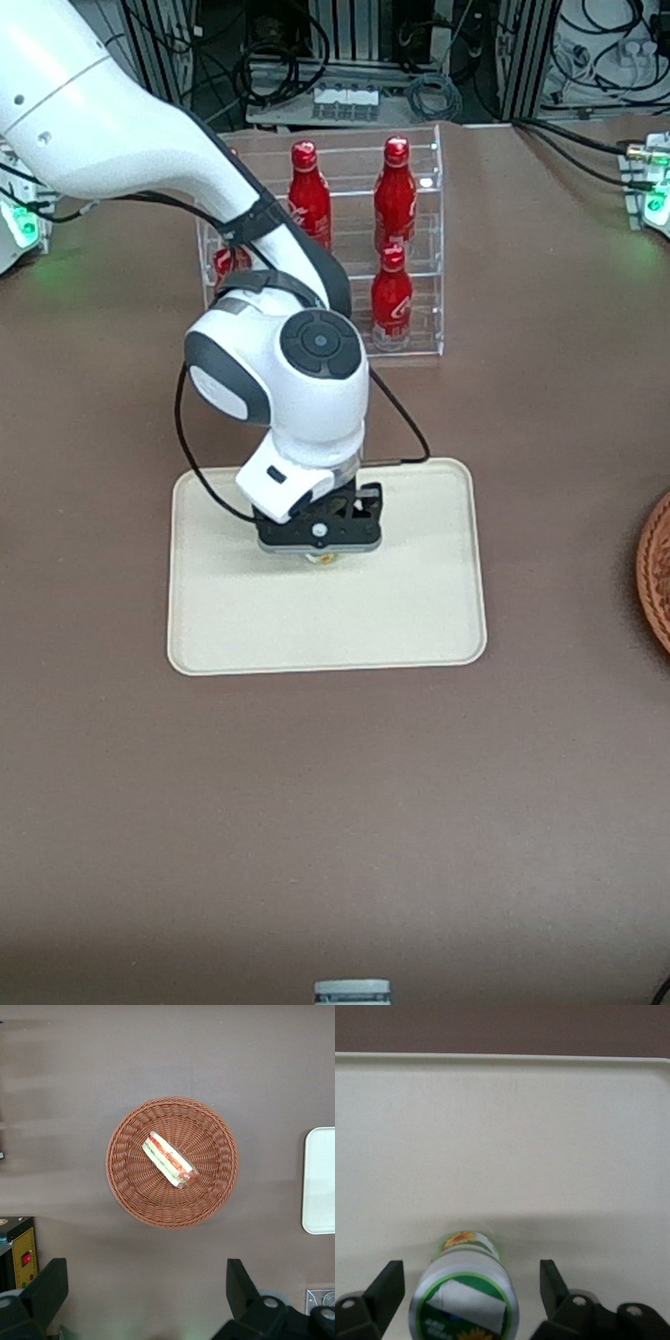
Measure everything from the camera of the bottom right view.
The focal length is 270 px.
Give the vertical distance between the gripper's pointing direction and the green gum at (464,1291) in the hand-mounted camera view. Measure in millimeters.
down 2
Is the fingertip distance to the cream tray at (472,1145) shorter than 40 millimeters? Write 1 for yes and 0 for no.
0
